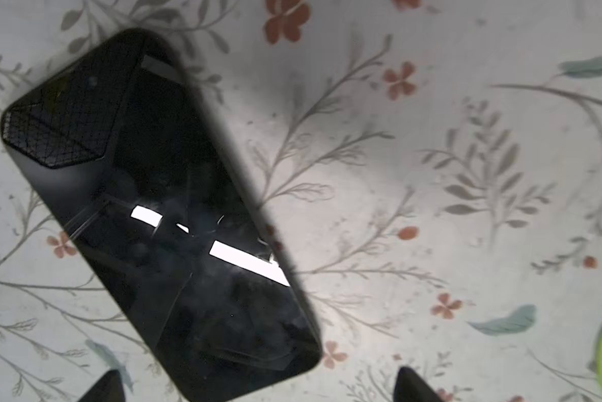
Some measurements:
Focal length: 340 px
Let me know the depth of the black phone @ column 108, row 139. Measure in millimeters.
approx. 121 millimeters
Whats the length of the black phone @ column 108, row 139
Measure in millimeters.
approx. 144 millimeters
